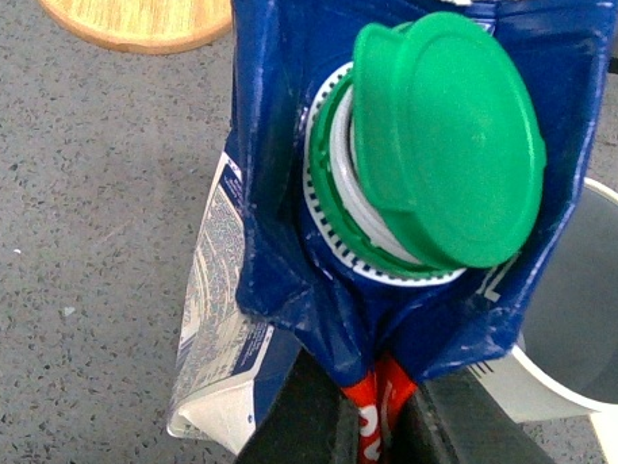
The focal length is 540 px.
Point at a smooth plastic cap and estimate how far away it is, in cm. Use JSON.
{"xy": [452, 145], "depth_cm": 6.5}
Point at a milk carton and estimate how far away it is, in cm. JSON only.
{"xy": [284, 138], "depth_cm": 7.2}
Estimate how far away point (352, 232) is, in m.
0.069
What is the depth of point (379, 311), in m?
0.078
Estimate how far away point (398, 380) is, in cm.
7.3
